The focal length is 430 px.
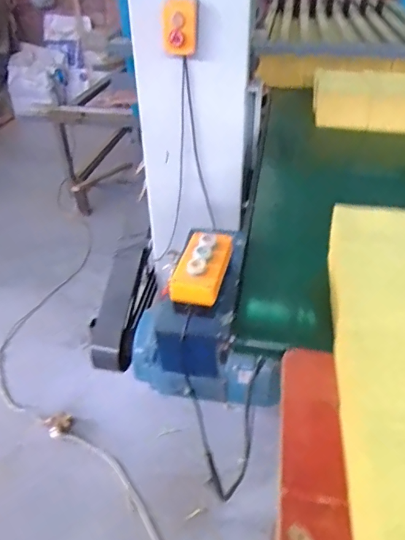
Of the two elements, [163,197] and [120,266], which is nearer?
[163,197]

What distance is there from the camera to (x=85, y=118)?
2546 mm

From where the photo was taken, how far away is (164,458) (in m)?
1.398

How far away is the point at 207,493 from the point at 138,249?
0.820 metres

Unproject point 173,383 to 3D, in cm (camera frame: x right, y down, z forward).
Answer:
(-8.7, 34.1, 128.7)

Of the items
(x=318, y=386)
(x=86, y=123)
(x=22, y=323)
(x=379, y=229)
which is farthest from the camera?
(x=86, y=123)

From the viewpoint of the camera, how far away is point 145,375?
4.345 ft

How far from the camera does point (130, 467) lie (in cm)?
139.6

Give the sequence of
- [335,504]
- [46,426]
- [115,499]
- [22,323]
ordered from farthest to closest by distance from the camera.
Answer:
1. [22,323]
2. [46,426]
3. [115,499]
4. [335,504]

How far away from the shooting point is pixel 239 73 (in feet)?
3.684

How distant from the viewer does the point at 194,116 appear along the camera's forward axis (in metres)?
1.173

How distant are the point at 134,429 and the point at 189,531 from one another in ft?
1.203

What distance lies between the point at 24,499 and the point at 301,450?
3.683 feet

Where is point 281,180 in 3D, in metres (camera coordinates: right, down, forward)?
(0.213, -0.242, 1.157)

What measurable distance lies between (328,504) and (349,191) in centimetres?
168.3

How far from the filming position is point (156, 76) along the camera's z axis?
1199 mm

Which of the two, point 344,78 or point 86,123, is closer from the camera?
point 344,78

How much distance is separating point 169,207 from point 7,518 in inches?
41.48

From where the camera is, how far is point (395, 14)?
2.338 metres

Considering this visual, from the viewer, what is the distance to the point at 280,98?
168.2 cm

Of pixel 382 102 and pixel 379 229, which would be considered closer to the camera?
pixel 379 229

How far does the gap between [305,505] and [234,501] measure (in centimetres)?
88.4

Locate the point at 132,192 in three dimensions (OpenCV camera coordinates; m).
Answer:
(-0.404, -0.447, 2.470)
